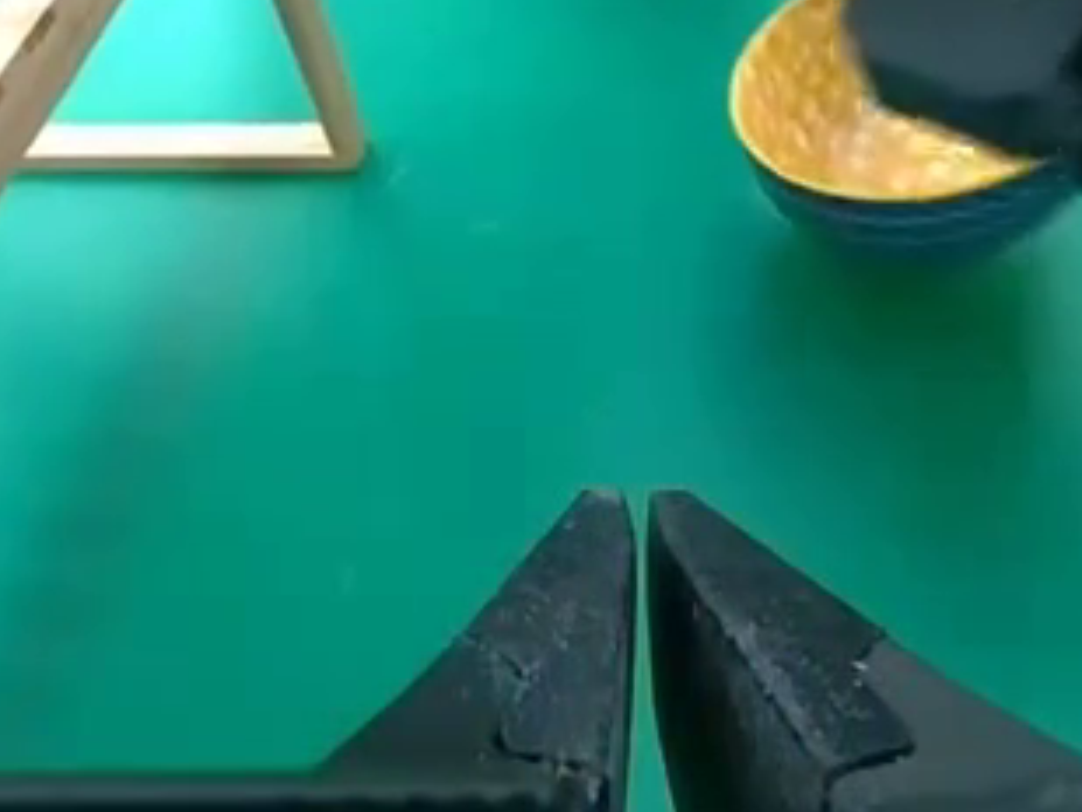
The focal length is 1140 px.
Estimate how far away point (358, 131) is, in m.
0.46
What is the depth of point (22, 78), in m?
0.26
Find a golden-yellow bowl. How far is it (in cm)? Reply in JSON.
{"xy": [964, 208], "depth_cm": 34.8}
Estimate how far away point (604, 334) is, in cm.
39.9
